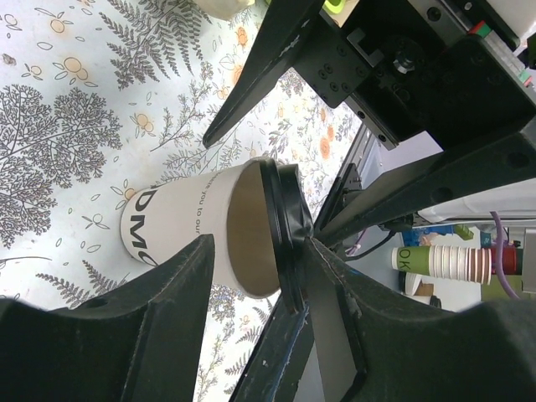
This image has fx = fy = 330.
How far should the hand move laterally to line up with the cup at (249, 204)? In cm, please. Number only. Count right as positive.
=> -0.5
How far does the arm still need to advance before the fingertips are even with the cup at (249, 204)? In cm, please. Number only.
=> 3.2
